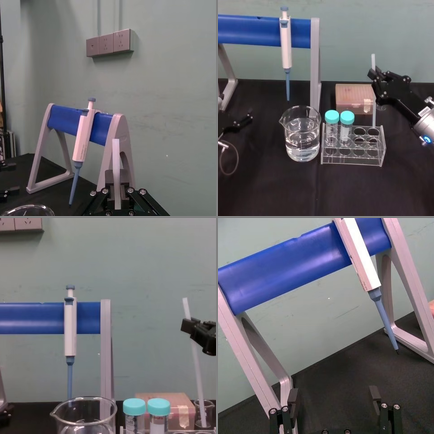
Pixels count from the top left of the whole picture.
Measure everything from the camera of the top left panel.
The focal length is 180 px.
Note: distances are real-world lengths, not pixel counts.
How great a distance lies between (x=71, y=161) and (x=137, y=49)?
2.427 ft

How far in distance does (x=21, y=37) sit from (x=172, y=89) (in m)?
1.27

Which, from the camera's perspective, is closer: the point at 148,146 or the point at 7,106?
the point at 148,146

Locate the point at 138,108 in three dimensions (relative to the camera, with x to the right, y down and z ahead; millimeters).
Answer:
(132, 1, 773)

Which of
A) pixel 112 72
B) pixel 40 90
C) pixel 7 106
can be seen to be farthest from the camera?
pixel 7 106

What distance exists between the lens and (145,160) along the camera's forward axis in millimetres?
770

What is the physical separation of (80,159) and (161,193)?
1.680 ft

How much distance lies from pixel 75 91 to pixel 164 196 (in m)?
0.70

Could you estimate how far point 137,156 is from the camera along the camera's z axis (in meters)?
0.79

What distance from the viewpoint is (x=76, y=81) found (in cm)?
101.4

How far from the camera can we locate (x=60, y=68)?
1.10 meters

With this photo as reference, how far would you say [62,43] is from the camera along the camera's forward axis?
1.07m

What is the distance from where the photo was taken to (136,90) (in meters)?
0.78

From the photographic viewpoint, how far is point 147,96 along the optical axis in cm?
74.1

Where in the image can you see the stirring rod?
(116, 173)

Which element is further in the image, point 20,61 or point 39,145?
point 20,61

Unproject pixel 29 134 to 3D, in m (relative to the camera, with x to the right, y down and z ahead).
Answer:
(-0.641, 0.211, 1.430)

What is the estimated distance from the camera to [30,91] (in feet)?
4.46
